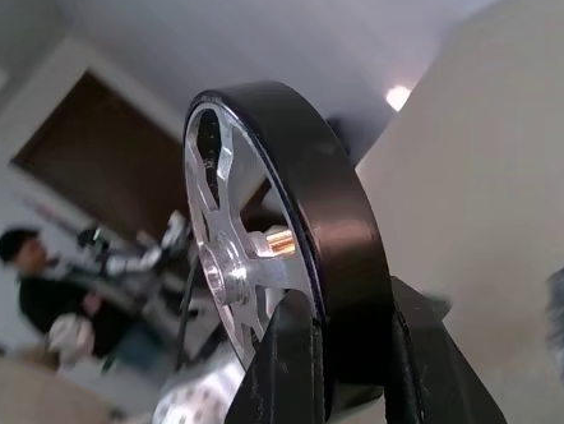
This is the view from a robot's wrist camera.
Query: Determine whether pixel (562,356) is positioned farther from the camera than pixel (245,101).
a) No
b) Yes
Result: b
Query: What distance is pixel (318,225) from the camera at?
a) 8.5 centimeters
b) 16.3 centimeters
Result: a
Query: What's the distance from my viewpoint to pixel (240,106)?
a) 10.0 centimeters
b) 6.5 centimeters
Result: a
Query: Distance to pixel (38,383) exceeds distance to pixel (318,165) by how much?
a) 84.3 centimeters
b) 50.2 centimeters
Result: a
Query: Can you tell how far pixel (277,123) is from the camera?
a) 9.6 centimeters
b) 18.7 centimeters
c) 4.9 centimeters
Result: a
